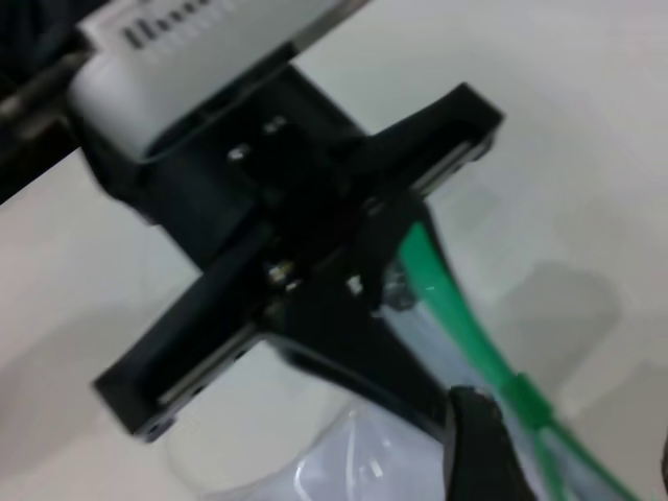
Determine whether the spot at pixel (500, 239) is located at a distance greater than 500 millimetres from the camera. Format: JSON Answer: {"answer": false}
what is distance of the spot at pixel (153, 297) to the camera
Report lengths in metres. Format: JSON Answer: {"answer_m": 0.421}
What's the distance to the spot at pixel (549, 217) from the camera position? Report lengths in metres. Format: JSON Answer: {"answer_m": 0.310}
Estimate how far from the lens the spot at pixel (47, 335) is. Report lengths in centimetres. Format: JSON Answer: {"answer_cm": 45.4}
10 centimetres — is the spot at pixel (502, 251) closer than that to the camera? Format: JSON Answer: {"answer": false}
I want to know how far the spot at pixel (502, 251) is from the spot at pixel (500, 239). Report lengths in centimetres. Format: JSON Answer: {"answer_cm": 0.8}
